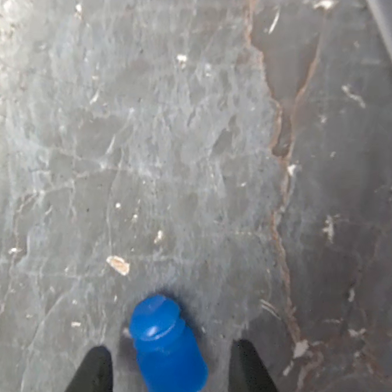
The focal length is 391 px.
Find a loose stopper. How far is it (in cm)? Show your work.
Pixel: (169, 363)
Endpoints: (136, 361), (195, 339)
Apparent size = √((195 − 136)² + (361 − 339)²) = 63 px
Real size ≈ 1.6 cm
Depth = focal length × real size ÷ apparent size = 391 × 1.6 ÷ 63 = 9.9 cm
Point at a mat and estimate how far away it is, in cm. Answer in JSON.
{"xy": [37, 88], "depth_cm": 9.4}
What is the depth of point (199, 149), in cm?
9.7
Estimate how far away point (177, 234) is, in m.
0.102
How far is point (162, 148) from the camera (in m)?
0.097
